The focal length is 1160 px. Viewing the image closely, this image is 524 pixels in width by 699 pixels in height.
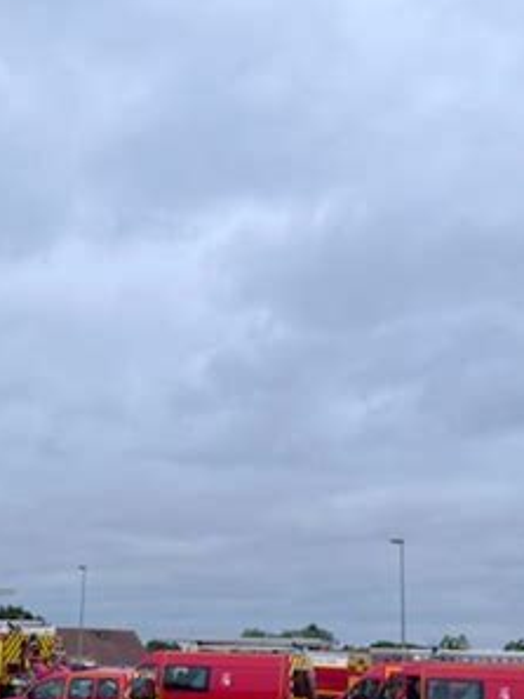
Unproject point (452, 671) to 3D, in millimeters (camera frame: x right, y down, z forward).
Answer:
(4440, 7540, 26988)

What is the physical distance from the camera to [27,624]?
118 feet

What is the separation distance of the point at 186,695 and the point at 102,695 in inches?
197

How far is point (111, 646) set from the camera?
72917mm

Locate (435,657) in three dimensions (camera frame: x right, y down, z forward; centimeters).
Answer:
(432, 769, 2878)

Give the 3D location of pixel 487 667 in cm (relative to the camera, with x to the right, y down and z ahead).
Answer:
(520, 735, 2676)

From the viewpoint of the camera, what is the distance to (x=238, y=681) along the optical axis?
3034 cm

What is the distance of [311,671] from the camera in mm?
31435

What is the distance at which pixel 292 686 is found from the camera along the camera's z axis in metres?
30.1

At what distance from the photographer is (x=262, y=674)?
30.2 m

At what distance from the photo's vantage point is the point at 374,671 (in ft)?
94.5

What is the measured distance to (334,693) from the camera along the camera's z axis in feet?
118

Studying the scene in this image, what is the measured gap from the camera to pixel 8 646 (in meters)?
33.4
